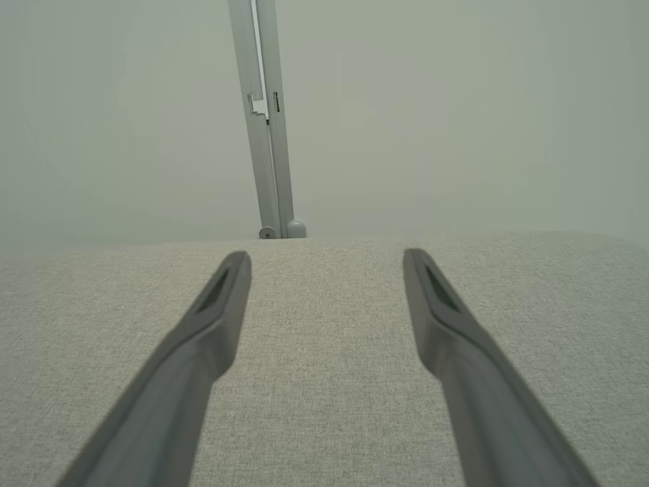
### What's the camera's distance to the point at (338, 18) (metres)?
~0.624 metres

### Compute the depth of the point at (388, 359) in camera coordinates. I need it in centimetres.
~28.8 centimetres

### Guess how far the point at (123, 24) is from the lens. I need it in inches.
~24.4 inches

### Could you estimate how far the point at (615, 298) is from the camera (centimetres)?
~35.0 centimetres

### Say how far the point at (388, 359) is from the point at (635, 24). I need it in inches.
~28.5 inches

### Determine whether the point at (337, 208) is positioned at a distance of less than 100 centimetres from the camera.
yes

